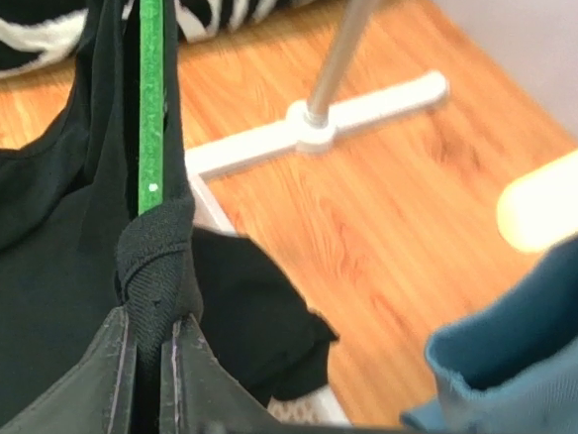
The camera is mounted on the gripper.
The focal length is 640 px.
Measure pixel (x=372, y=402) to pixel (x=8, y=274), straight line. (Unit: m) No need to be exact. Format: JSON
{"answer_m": 0.34}
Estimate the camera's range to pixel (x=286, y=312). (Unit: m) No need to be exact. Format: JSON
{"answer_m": 0.47}
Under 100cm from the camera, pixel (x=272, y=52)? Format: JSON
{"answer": true}
